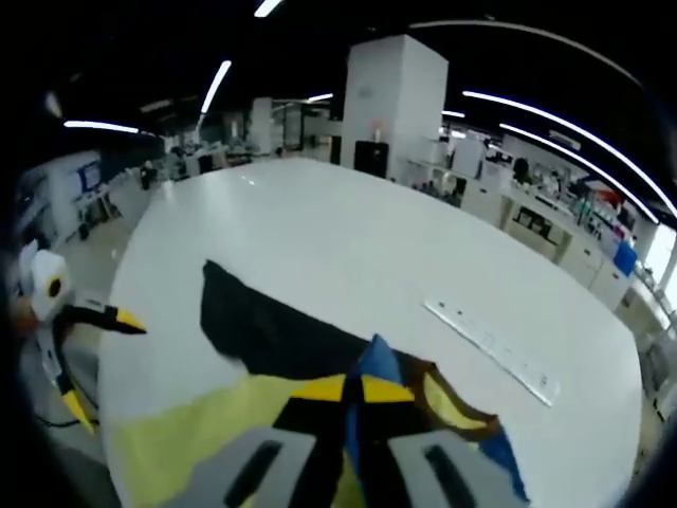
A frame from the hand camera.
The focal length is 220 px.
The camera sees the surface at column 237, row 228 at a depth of 54.0 centimeters.
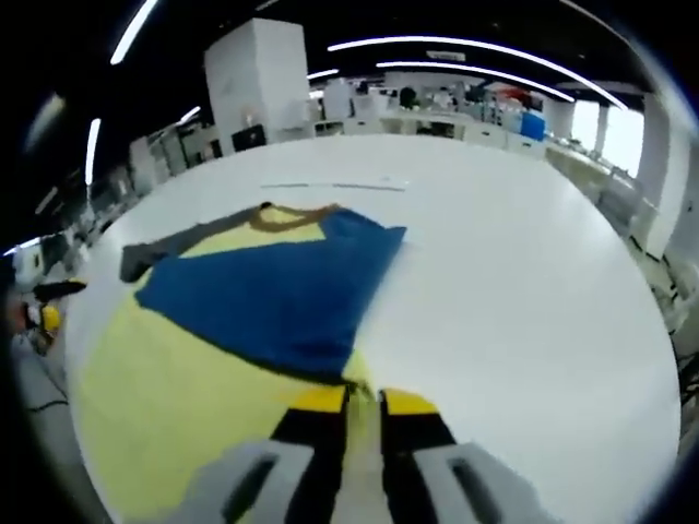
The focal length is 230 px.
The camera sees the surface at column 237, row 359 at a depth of 14.2 centimeters.
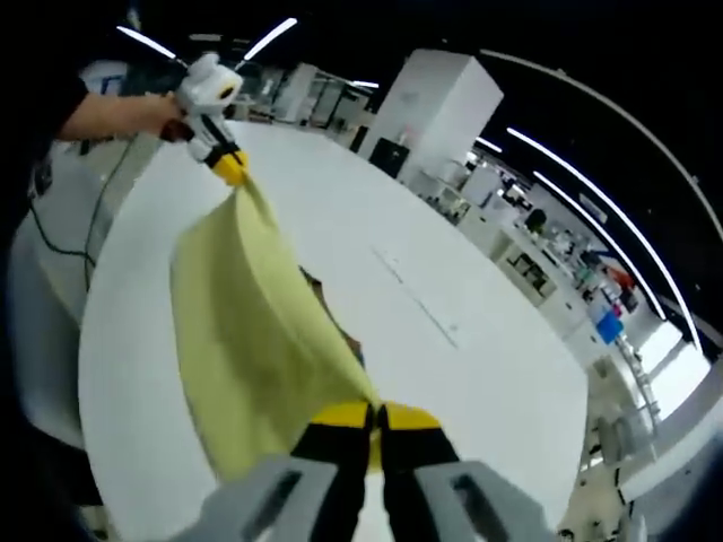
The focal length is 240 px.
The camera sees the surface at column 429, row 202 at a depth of 276.1 centimeters.
